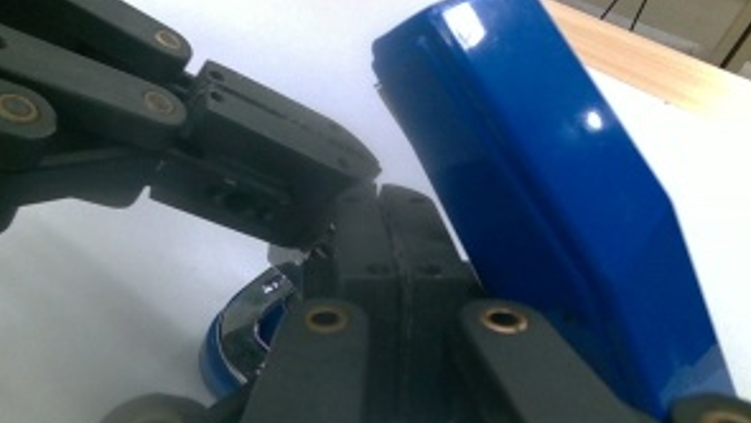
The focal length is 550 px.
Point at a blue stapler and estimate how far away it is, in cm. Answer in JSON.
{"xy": [543, 184], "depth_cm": 6.4}
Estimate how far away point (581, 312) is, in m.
0.07
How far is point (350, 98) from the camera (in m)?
0.22
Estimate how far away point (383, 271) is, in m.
0.07
